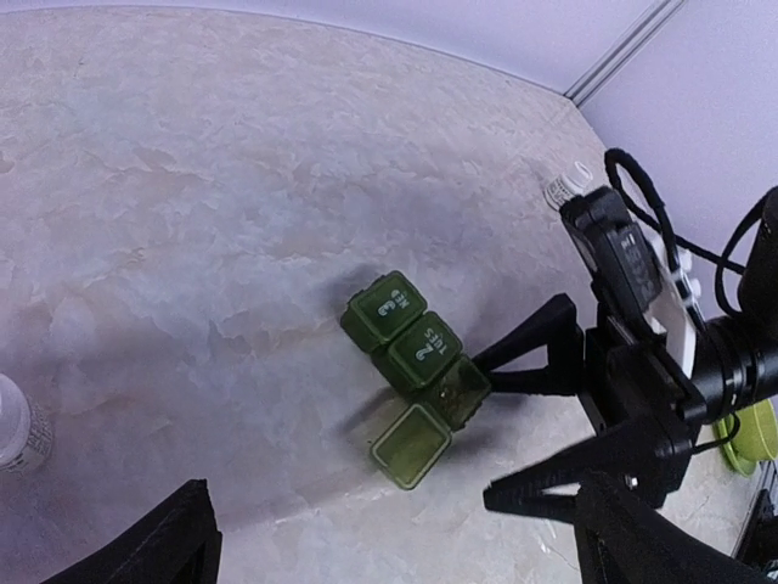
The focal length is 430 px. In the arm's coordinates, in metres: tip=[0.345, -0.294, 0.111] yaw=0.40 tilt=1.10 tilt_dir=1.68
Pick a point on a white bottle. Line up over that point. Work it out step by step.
White bottle: at (574, 177)
Spot straight below the gripper: (286, 517)
Error right in the image ≈ 0.240 m
Error up in the image ≈ 0.296 m
Image right, in the arm's axes = (cos(yaw), sin(yaw)) = (cos(0.40), sin(0.40)) = (0.921, 0.389)
Image up, in the arm's axes = (-sin(yaw), cos(yaw)) = (-0.389, 0.921)
Move = error right × image right + error up × image up = 0.240 × (0.921, 0.389) + 0.296 × (-0.389, 0.921) = (0.106, 0.366) m
Goal = tip + move = (0.345, -0.294) + (0.106, 0.366) = (0.451, 0.072) m
Distance to move = √(0.106² + 0.366²) = 0.381 m
Lined up before the move (within 0.02 m)? 0.381 ≥ 0.02, so no
